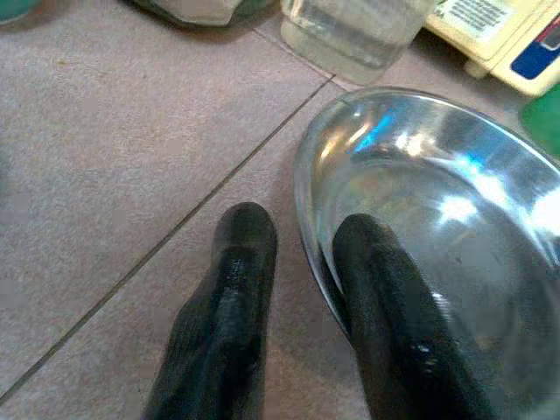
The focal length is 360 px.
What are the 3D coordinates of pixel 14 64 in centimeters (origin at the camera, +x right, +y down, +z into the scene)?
(-11.0, -6.1, 14.7)

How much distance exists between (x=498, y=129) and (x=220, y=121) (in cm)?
14.7

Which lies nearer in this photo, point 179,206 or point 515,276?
point 179,206

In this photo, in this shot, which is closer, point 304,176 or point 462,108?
point 304,176

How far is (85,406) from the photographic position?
0.094 metres

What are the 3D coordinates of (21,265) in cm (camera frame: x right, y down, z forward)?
(-7.9, 1.7, 10.8)

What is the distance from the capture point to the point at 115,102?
6.02 inches

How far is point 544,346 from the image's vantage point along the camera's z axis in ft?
0.459

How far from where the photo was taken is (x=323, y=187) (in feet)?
0.512

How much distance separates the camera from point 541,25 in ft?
0.693

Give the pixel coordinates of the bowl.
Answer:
[437,227]

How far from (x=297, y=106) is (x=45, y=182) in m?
0.123

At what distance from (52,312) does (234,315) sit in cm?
7.4

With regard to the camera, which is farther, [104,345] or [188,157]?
[188,157]

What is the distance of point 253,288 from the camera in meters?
0.067

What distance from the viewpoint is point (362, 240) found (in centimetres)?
8.5

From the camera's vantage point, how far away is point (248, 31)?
0.702 ft
